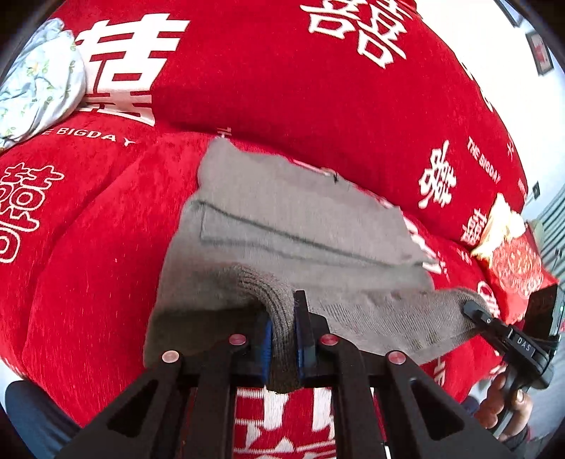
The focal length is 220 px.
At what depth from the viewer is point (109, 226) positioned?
0.584ft

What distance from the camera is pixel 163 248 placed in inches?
7.39

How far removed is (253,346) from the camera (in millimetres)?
76

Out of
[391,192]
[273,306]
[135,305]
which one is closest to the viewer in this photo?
[273,306]

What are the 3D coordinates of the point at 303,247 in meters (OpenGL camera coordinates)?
(0.021, -0.007, -0.247)

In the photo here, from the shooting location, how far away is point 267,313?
9.7 cm

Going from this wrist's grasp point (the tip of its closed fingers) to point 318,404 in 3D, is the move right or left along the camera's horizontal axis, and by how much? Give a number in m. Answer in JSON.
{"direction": "right", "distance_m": 0.032}

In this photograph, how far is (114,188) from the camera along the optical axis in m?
0.22

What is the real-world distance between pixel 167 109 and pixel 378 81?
45.0 cm

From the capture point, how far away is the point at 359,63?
316 mm

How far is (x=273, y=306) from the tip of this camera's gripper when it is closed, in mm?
33

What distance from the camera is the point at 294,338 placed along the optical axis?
0.09 metres

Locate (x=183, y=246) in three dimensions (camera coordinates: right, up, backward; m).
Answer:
(-0.096, -0.005, -0.189)

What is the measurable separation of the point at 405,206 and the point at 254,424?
24.07 inches

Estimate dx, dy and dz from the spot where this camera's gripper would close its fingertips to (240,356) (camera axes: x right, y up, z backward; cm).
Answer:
(-1.6, -0.8, 5.9)

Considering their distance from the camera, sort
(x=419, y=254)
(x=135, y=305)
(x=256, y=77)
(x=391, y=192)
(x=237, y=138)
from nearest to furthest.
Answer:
(x=135, y=305)
(x=256, y=77)
(x=419, y=254)
(x=237, y=138)
(x=391, y=192)

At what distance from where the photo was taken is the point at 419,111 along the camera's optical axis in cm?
38.1

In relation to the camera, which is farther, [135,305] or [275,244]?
[275,244]

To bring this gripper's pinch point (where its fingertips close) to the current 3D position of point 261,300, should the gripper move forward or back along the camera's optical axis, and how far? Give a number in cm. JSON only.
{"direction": "back", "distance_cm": 2.6}

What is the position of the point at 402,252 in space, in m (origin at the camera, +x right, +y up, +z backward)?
(0.205, -0.020, -0.340)

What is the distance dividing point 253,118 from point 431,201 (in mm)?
525

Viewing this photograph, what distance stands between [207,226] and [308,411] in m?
0.21

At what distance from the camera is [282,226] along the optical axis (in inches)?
9.69

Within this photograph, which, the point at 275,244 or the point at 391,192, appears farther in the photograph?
the point at 391,192

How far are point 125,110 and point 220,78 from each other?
0.26 meters

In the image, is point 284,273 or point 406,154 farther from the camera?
point 406,154

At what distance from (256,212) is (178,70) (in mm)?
357
